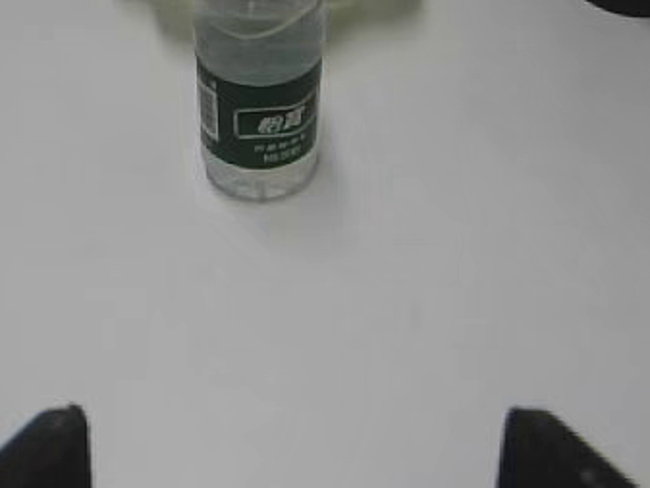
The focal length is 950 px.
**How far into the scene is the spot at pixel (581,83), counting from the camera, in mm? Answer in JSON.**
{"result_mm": 533}

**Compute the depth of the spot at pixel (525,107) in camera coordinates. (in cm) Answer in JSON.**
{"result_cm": 52.0}

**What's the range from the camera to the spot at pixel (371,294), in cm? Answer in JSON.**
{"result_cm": 43.4}

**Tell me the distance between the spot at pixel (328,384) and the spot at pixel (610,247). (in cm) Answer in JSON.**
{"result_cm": 15.5}

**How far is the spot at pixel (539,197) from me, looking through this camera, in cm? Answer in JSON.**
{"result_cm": 47.7}

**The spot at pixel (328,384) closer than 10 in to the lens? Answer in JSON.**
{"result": false}

